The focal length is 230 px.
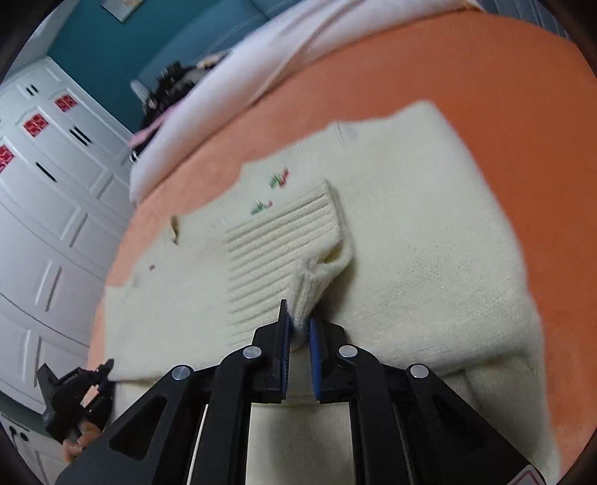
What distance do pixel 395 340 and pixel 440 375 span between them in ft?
0.09

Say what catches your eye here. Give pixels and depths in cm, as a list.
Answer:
- ribbed cuff [284,243]: 16.0 cm
- cream sweater [411,231]: 11.2 cm

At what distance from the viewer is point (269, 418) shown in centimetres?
10.0

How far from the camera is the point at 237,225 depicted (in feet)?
0.68

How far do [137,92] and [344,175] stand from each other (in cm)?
175.9

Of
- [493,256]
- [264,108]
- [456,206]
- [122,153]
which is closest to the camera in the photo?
[493,256]

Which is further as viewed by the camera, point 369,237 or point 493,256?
point 369,237

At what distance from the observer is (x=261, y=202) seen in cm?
20.5

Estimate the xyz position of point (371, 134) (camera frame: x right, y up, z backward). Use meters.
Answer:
(0.062, 0.102, -0.177)

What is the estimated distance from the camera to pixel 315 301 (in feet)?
0.37

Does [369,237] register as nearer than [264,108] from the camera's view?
Yes

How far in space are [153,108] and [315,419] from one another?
1.17 meters

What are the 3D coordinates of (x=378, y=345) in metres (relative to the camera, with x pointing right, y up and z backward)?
(0.035, -0.041, -0.092)

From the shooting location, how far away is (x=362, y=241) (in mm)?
127

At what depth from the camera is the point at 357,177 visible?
158 millimetres

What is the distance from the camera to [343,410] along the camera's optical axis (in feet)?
0.28

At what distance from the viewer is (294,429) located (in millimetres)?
90

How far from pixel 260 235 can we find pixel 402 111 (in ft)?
0.56
